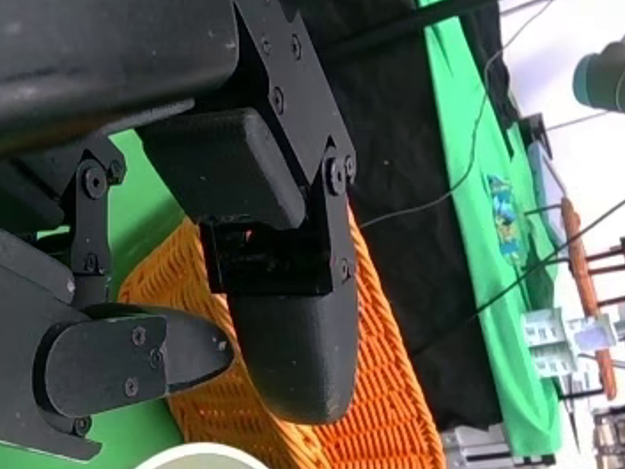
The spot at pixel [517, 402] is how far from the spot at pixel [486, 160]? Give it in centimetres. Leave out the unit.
37.5
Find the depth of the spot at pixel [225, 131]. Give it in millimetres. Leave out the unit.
108
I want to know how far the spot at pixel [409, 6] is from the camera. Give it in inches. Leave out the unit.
35.6
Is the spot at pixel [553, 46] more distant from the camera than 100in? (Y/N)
N.
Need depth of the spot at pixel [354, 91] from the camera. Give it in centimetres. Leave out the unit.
95.8
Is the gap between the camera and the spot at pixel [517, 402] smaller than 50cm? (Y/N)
N.
